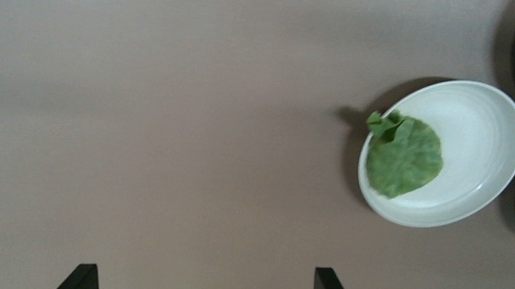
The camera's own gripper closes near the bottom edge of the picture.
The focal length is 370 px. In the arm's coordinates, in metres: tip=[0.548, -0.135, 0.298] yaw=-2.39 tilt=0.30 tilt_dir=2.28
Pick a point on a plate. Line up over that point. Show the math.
Plate: at (477, 123)
Spot straight below the gripper: (223, 102)
Offset right in the picture ≈ 0.314 m
Offset up in the picture ≈ -0.029 m
Picture right, in the arm's axes = (cos(yaw), sin(yaw)) = (cos(-2.39), sin(-2.39)) = (-0.731, -0.683)
Picture up, in the arm's axes = (-sin(yaw), cos(yaw)) = (0.683, -0.731)
Move = offset right × picture right + offset up × picture up = 0.314 × (-0.731, -0.683) + (-0.029) × (0.683, -0.731) = (-0.249, -0.193) m
Goal = tip + move = (0.548, -0.135) + (-0.249, -0.193) = (0.299, -0.328) m
Length of the move = √((-0.249)² + (-0.193)²) = 0.315 m
Lined up to begin with (within 0.02 m)? 0.315 ≥ 0.02, so no
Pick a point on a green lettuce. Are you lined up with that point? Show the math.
Green lettuce: at (403, 161)
Spot straight below the gripper: (223, 102)
Offset right in the picture ≈ 0.227 m
Offset up in the picture ≈ -0.078 m
Picture right, in the arm's axes = (cos(yaw), sin(yaw)) = (cos(-2.39), sin(-2.39)) = (-0.731, -0.683)
Picture up, in the arm's axes = (-sin(yaw), cos(yaw)) = (0.683, -0.731)
Move = offset right × picture right + offset up × picture up = 0.227 × (-0.731, -0.683) + (-0.078) × (0.683, -0.731) = (-0.219, -0.098) m
Goal = tip + move = (0.548, -0.135) + (-0.219, -0.098) = (0.329, -0.233) m
Length of the move = √((-0.219)² + (-0.098)²) = 0.240 m
Lined up (within 0.02 m)? 0.240 ≥ 0.02, so no
